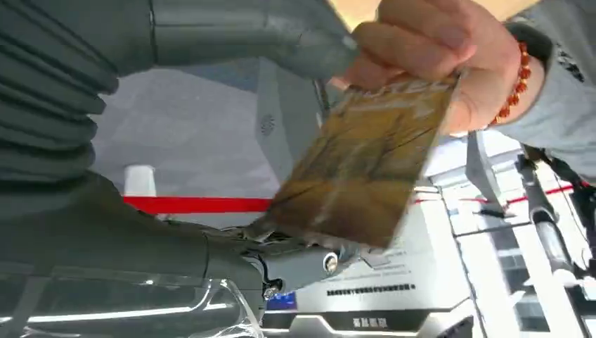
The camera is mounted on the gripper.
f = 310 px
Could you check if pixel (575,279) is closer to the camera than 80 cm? nope
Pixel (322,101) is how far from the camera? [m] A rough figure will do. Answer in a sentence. The range from the camera to pixel (322,101) is 1.73 m.
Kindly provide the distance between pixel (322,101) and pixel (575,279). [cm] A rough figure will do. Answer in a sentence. Between pixel (322,101) and pixel (575,279), the distance is 154 cm.
